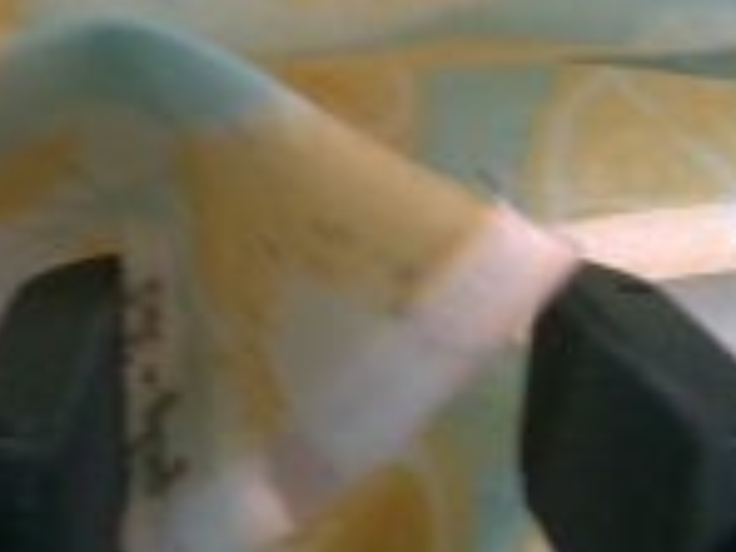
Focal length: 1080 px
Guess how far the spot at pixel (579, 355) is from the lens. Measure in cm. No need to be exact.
9
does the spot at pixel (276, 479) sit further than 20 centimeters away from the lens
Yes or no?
no
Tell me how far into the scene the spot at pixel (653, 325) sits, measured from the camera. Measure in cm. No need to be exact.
9
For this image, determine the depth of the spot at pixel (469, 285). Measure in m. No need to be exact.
0.09
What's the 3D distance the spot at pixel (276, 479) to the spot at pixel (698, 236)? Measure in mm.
61
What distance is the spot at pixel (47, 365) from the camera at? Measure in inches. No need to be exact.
3
